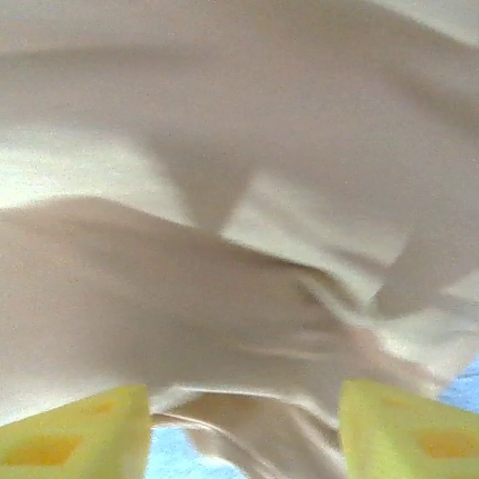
How far does the camera sit from the fabric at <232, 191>? Answer: 11.2 centimeters
How far do I shift left or right to line up with the fabric? Answer: left by 0.3 centimeters
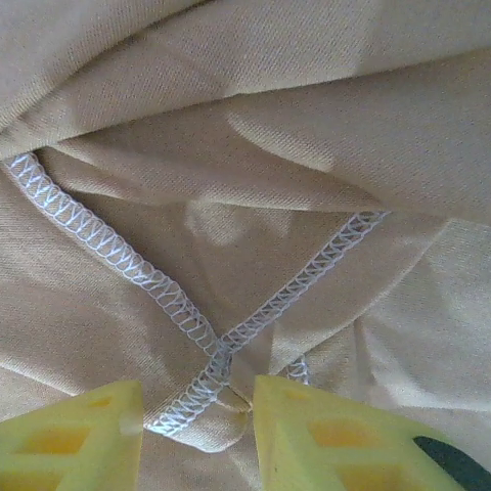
How far does the camera sit from the fabric at <225, 130>? Answer: 8.2 centimeters
How far do I shift left or right to line up with the fabric at <225, 130>? Answer: right by 0.6 centimeters
